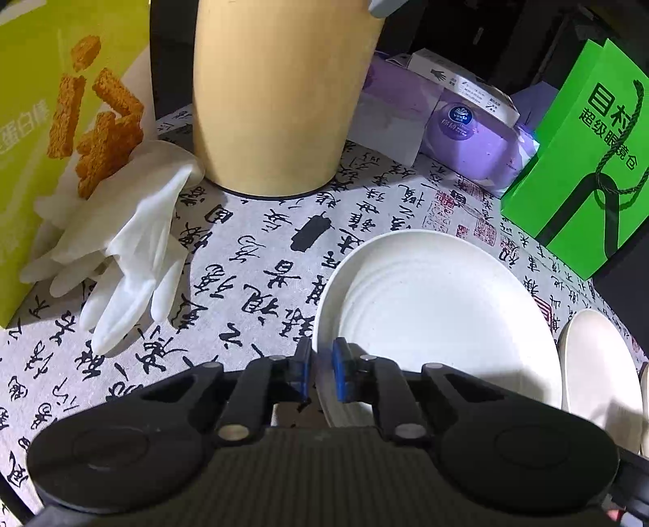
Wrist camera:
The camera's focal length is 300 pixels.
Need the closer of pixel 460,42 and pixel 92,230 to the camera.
pixel 92,230
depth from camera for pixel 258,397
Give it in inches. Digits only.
2.9
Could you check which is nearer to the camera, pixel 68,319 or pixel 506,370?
pixel 68,319
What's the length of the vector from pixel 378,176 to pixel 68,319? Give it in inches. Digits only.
12.1
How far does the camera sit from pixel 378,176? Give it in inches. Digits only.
12.1
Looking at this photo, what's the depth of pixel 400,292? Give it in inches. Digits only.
8.2
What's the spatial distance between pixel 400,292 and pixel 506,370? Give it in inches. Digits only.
4.1
